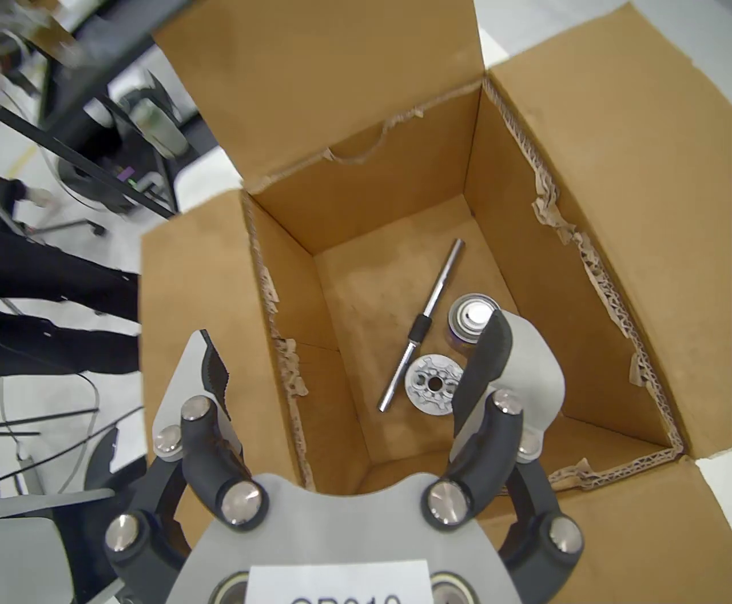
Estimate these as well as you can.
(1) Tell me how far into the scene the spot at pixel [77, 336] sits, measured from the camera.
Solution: 78.5 centimeters
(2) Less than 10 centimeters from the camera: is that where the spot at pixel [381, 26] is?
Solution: no
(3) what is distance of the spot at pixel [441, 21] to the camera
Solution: 19.0 centimeters
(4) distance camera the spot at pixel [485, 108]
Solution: 21.9 centimeters
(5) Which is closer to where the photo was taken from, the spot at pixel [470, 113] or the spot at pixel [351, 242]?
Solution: the spot at pixel [470, 113]
